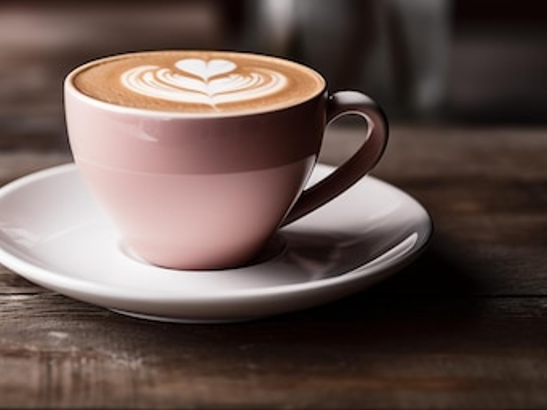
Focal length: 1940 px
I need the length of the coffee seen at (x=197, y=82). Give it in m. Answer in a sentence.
The object referred to as the coffee seen at (x=197, y=82) is roughly 0.089 m long.
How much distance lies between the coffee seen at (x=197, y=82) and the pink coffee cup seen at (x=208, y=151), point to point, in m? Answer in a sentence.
The vector from the coffee seen at (x=197, y=82) to the pink coffee cup seen at (x=208, y=151) has a length of 0.045 m.
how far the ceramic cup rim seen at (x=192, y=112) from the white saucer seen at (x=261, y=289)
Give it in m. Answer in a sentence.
The segment joining the ceramic cup rim seen at (x=192, y=112) and the white saucer seen at (x=261, y=289) has a length of 0.064 m.
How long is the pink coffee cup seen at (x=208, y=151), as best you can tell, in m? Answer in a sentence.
The longest side of the pink coffee cup seen at (x=208, y=151) is approximately 0.108 m.
